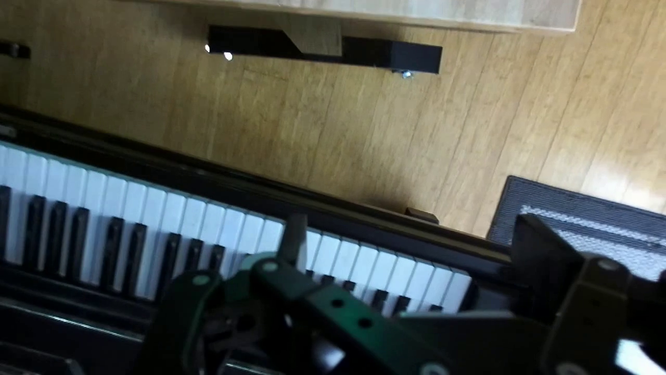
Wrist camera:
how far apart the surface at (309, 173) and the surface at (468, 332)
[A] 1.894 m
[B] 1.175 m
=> [B]
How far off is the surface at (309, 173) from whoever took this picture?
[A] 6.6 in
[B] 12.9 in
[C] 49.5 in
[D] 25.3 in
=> [C]
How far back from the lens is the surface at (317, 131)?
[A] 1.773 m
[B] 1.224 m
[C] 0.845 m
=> [B]
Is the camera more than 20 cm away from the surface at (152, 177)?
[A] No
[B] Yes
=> [B]
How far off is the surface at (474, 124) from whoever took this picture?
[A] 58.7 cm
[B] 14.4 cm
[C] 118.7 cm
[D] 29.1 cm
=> [C]
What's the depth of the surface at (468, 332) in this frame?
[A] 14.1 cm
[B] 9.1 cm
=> [B]
